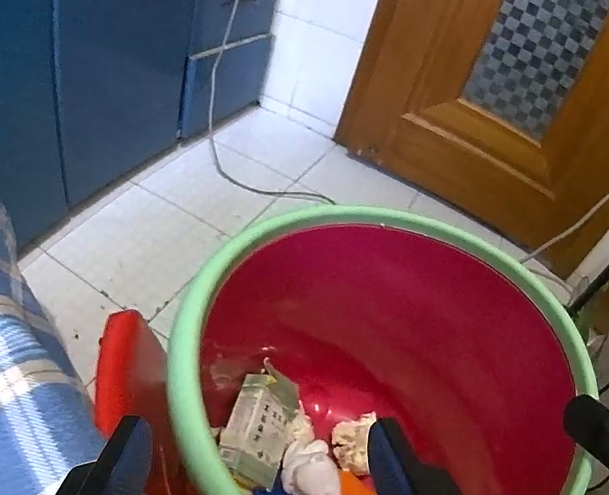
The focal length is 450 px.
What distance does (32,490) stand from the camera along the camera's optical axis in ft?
0.356

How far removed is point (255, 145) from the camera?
4.228ft

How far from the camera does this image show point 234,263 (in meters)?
0.240

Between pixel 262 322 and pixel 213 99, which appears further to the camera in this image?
pixel 213 99

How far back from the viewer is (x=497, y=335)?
1.004 ft

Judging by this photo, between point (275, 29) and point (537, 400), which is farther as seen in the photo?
point (275, 29)

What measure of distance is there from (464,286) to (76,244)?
0.826 metres

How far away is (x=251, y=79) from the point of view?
51.62 inches

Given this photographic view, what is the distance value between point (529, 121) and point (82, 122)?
3.561 ft

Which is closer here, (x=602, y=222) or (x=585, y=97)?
(x=585, y=97)

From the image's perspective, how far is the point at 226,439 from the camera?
325 mm

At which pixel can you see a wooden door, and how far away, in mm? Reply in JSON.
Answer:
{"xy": [563, 32], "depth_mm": 888}

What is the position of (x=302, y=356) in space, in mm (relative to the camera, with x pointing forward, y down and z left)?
(401, 100, 1)

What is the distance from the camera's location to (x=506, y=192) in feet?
3.945

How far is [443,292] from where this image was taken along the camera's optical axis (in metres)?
0.328

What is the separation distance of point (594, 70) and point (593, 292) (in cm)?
67.9

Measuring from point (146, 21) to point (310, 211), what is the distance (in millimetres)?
753

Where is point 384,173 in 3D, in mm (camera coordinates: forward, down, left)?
(1352, -230, -248)
